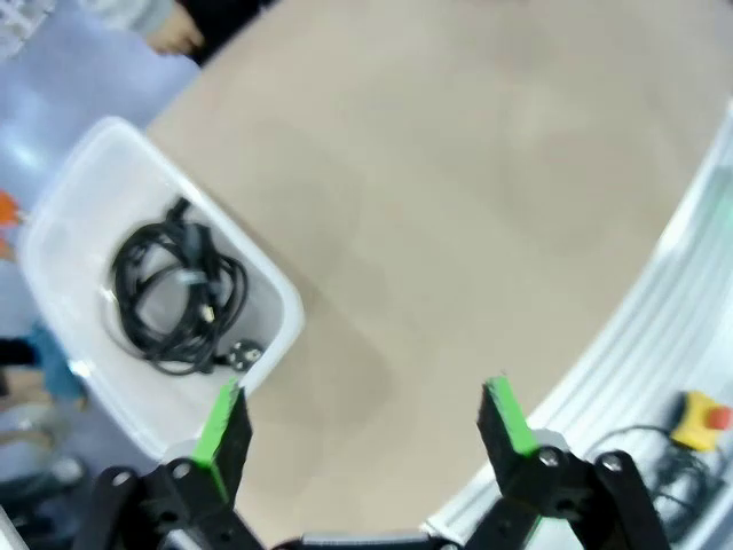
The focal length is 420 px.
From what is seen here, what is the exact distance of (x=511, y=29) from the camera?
45.8 centimetres

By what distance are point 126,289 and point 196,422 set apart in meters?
0.173

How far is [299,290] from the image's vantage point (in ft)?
1.467

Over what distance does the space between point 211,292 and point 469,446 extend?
1.007 feet

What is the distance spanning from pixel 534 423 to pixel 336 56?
56.8 centimetres

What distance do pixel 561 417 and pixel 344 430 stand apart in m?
0.328

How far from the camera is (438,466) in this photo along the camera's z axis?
408mm

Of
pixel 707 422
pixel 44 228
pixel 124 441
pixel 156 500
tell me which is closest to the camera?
pixel 156 500

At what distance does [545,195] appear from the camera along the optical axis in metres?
0.429

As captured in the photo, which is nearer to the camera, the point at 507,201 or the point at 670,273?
the point at 507,201

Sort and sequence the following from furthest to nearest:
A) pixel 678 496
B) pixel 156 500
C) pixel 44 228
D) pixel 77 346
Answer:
1. pixel 678 496
2. pixel 44 228
3. pixel 77 346
4. pixel 156 500

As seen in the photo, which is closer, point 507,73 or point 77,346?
point 77,346

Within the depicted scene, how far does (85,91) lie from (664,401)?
253.1cm

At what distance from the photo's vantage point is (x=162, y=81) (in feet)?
5.169

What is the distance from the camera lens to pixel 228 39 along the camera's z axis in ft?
2.241

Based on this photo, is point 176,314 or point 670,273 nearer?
point 176,314

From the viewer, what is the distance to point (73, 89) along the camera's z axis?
1.662m

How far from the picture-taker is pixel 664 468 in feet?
1.557

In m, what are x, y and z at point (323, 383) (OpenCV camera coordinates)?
(-0.044, 0.107, 0.433)

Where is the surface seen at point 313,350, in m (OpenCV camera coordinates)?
(-0.055, 0.071, 0.438)

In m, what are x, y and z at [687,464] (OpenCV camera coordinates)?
(0.508, 0.285, 0.463)

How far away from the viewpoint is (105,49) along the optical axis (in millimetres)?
1669

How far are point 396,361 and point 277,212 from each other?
212 millimetres
